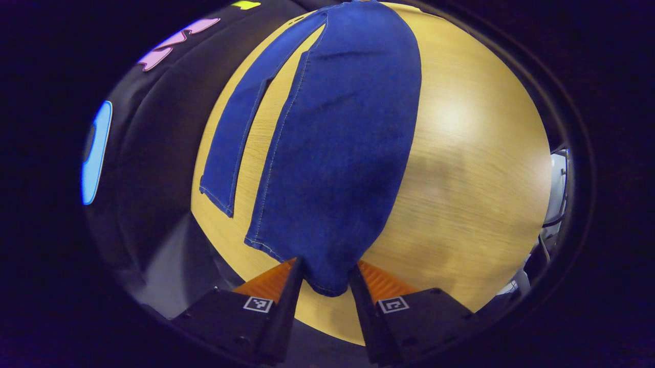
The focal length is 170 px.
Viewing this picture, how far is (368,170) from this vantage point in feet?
0.434

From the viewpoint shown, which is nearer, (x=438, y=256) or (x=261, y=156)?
(x=438, y=256)

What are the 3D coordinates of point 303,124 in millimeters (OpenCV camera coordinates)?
(-26, -77, 166)

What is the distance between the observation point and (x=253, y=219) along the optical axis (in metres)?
0.197

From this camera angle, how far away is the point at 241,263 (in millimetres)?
227

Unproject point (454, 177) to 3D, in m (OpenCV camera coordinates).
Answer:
(0.098, -0.008, 0.099)

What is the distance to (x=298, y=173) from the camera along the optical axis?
0.550 ft

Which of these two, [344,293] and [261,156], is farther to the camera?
[261,156]

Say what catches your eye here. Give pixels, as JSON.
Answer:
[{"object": "wooden table", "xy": [471, 153]}]

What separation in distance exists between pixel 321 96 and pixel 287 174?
0.348 feet

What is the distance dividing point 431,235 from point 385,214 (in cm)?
4.4

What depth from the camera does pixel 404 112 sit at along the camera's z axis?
11.8 cm

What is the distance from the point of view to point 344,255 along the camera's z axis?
137 millimetres

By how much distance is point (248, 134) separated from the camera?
22.5cm

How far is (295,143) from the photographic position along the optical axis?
0.170 metres

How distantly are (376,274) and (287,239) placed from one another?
0.106 metres

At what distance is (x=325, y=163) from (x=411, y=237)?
0.106 metres

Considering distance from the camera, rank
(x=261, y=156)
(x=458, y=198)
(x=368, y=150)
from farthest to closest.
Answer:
(x=261, y=156) → (x=368, y=150) → (x=458, y=198)
